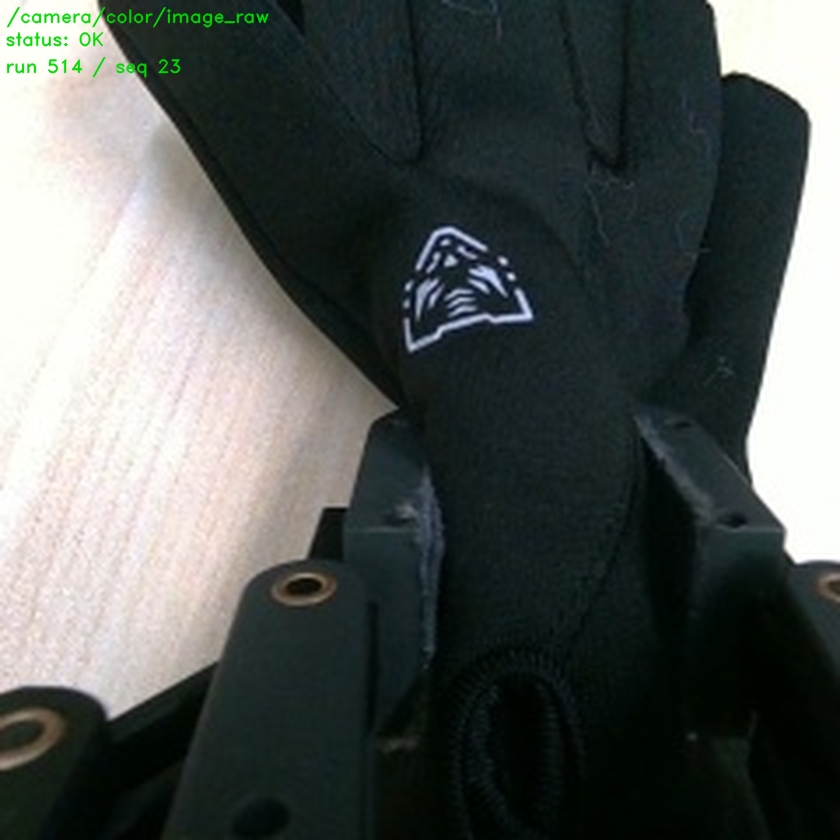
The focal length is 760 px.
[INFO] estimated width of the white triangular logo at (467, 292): 1.3 cm
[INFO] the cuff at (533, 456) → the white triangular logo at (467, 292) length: 2.1 cm
